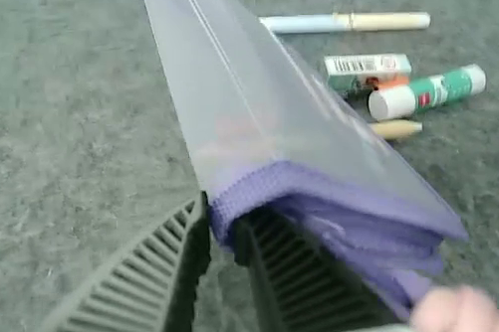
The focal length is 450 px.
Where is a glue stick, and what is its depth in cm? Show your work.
Position in the image: (425, 93)
Edge pixels: (369, 109), (485, 77)
Apparent size = sqrt((485 - 369)^2 + (109 - 77)^2) = 120 px
True size: about 8.3 cm
Distance = focal length * true size / apparent size = 450 * 8.3 / 120 = 31.1 cm
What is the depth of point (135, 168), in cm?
25.2
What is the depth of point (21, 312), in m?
0.199
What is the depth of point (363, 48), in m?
0.337
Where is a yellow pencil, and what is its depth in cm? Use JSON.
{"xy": [396, 129], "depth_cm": 27.5}
